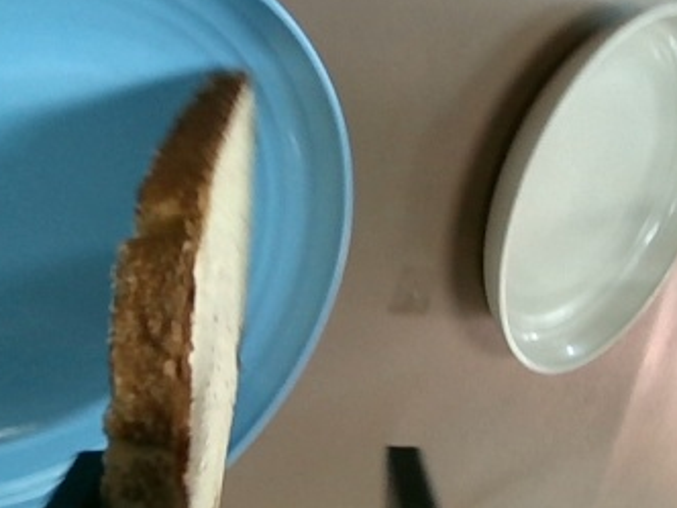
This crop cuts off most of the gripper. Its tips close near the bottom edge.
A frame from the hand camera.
how much left or right till im lined up with the toast slice located at x=180, y=272
Answer in centimetres. A rough figure will do.
left 1 cm
